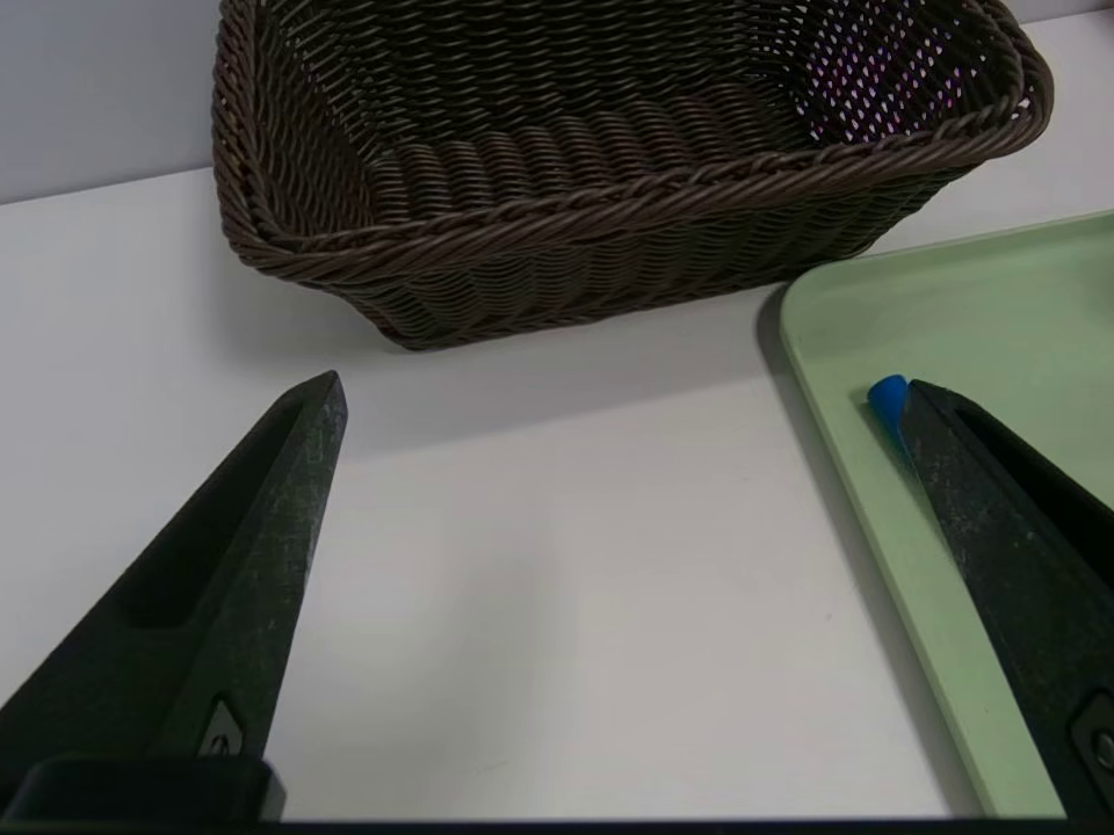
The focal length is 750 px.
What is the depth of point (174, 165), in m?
0.424
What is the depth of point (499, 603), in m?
0.278
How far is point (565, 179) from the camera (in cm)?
37.6
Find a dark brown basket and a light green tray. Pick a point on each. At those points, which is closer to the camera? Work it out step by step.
Dark brown basket: pixel (513, 166), depth ~ 38.3 cm
Light green tray: pixel (1065, 317), depth ~ 32.6 cm
Depths: 32.6 < 38.3
Answer: light green tray
